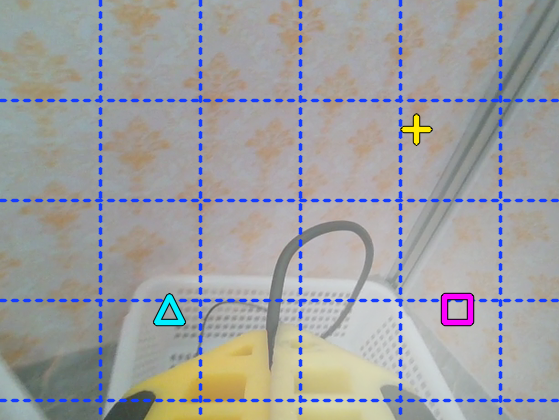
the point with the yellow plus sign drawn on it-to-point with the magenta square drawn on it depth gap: 129mm.
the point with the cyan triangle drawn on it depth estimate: 449mm.
